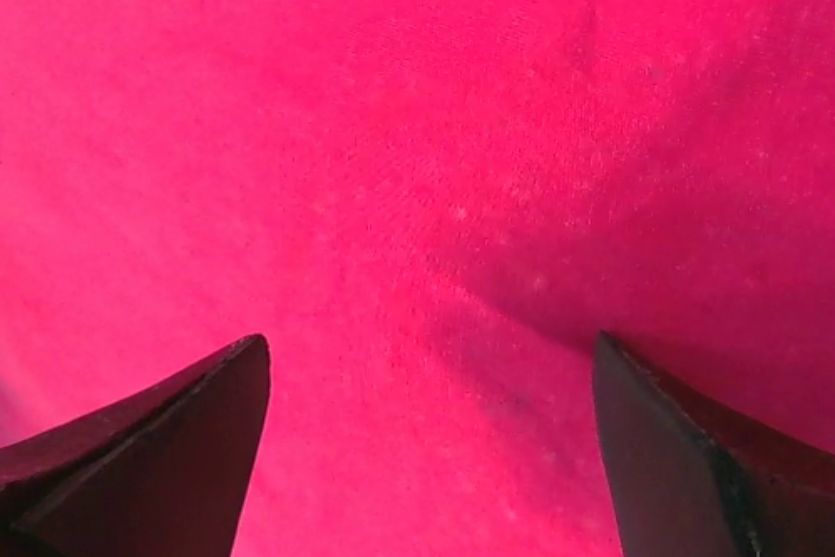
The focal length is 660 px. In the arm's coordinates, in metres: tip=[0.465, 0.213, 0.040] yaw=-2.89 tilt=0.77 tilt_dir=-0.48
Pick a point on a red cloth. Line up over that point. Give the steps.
Red cloth: pixel (422, 127)
Going straight down, the gripper lands at: (482, 315)
Error right in the picture ≈ -0.016 m
Error up in the picture ≈ 0.044 m
Picture right, in the arm's axes = (cos(yaw), sin(yaw)) = (cos(-2.89), sin(-2.89)) = (-0.969, -0.249)
Picture up, in the arm's axes = (-sin(yaw), cos(yaw)) = (0.249, -0.969)
Move = error right × picture right + error up × picture up = -0.016 × (-0.969, -0.249) + 0.044 × (0.249, -0.969) = (0.026, -0.039) m
Goal = tip + move = (0.465, 0.213) + (0.026, -0.039) = (0.491, 0.174) m
Length of the move = √(0.026² + (-0.039)²) = 0.047 m
Lined up to begin with (within 0.02 m)? 0.047 ≥ 0.02, so no
